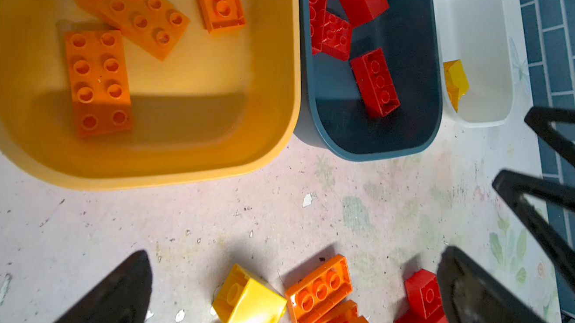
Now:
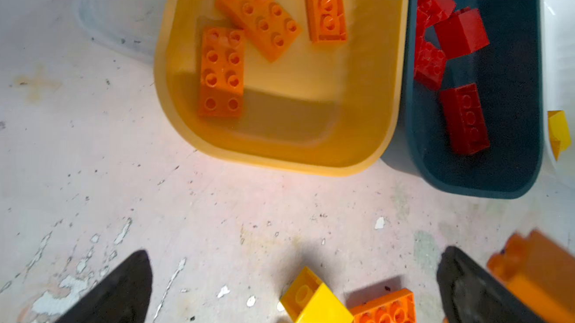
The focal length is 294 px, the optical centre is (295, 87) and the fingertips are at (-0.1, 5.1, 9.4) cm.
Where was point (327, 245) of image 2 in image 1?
[255, 236]
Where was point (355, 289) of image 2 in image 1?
[290, 269]
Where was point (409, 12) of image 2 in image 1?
out of view
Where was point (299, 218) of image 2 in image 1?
[222, 217]
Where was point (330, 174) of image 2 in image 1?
[244, 170]
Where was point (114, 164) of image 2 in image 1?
out of view
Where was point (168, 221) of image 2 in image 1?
[62, 264]
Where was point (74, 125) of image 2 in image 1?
out of view
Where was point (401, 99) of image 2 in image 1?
[303, 79]
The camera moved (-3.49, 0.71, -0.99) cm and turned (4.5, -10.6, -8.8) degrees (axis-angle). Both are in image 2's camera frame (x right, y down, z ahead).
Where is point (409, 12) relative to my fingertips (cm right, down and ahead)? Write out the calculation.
Same point in image 1: out of view, so can't triangulate
Depth by eye ≈ 23.0 cm
Right of the camera ≈ 9.0 cm
Down from the camera ≈ -5.5 cm
From the fingertips = (right, down, depth) - fingertips = (9.0, -5.5, 23.0) - (-0.1, 5.1, 9.4) = (9.1, -10.6, 13.6) cm
Is that point where the fingertips would close? no
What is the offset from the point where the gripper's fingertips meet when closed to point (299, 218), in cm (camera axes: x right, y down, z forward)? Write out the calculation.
Same point in image 1: (222, 217)
Lens distortion: small
Without the rotation = (222, 217) rotated by (-4.5, 10.6, 8.8) degrees = (255, 232)
Disparity in x = 255 - 299 = -44 px
Pixels from centre = 255 - 295 = -40 px
Depth = (focal length * move right - pixels from centre * move ahead) / disparity = (294 * (-3.49) - (-40) * (-0.99)) / (-44) = (-1026.06 - 39.6) / (-44) = -1065.66 / (-44) = 24.2 cm
Right of the camera ≈ 0.4 cm
Down from the camera ≈ 10.0 cm
From the fingertips = (right, down, depth) - fingertips = (0.4, 10.0, 24.2) - (-0.1, 5.1, 9.4) = (0.5, 4.9, 14.8) cm
Is that point where the fingertips would close? no
